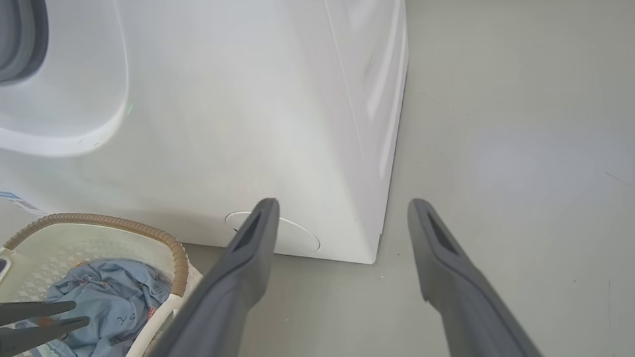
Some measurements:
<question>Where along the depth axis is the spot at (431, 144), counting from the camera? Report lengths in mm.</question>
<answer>Roughly 537 millimeters.</answer>
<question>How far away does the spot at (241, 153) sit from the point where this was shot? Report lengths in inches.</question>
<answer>Roughly 10.3 inches.</answer>
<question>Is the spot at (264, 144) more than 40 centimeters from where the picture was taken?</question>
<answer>No.</answer>
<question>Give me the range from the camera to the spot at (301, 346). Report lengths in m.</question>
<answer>Roughly 0.400 meters.</answer>
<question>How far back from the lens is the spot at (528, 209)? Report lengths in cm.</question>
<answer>Roughly 42.3 centimeters.</answer>
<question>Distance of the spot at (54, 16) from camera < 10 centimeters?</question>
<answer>No.</answer>
